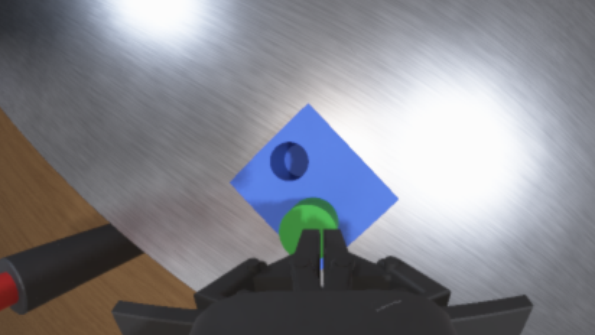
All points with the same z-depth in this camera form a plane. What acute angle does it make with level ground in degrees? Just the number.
9
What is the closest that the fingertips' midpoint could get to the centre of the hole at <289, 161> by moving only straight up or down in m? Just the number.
0.042
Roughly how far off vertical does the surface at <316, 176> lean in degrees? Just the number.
90
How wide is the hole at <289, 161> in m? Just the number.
0.026
